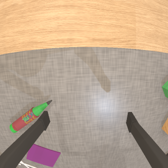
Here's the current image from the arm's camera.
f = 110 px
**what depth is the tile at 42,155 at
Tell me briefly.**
Roughly 188 millimetres.

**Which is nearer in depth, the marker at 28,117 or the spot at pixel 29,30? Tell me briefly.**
The marker at 28,117, it seems.

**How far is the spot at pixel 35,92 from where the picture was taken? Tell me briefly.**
Looks like 152 millimetres.

